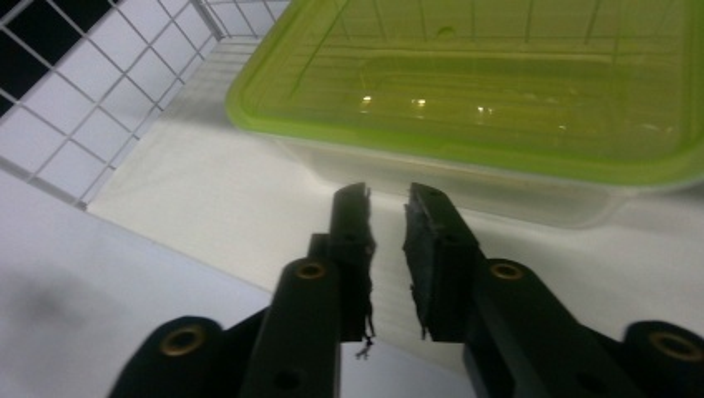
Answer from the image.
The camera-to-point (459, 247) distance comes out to 7.5 centimeters.
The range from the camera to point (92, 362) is 17.2 centimeters.
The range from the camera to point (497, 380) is 6.4 centimeters.
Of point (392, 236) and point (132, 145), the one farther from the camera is point (132, 145).
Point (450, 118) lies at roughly 16.7 centimeters from the camera.
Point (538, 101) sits 15.7 centimeters from the camera.
